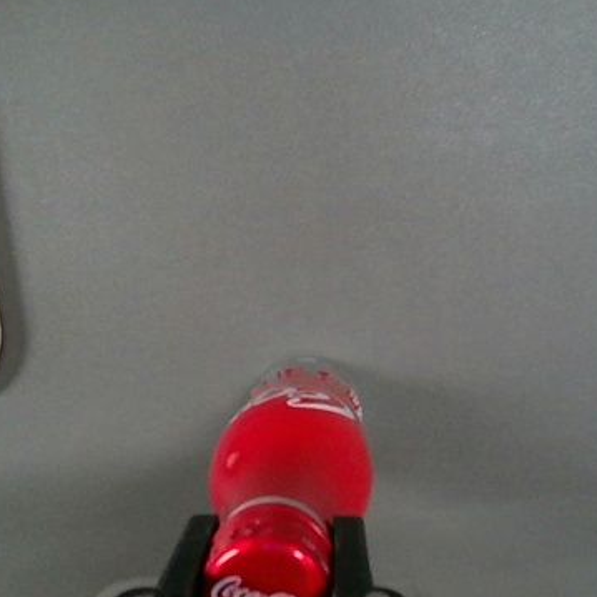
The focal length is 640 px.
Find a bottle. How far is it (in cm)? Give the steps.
Position in the image: (290, 463)
Edge pixels: (213, 504), (362, 512)
Size in pixels = √((362 - 213)² + (512 - 504)²) = 149 px
Real size ≈ 4.1 cm
Depth = focal length × real size / size in pixels = 640 × 4.1 / 149 = 17.6 cm
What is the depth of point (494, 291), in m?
0.30
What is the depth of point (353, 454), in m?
0.18
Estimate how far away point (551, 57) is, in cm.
28.9
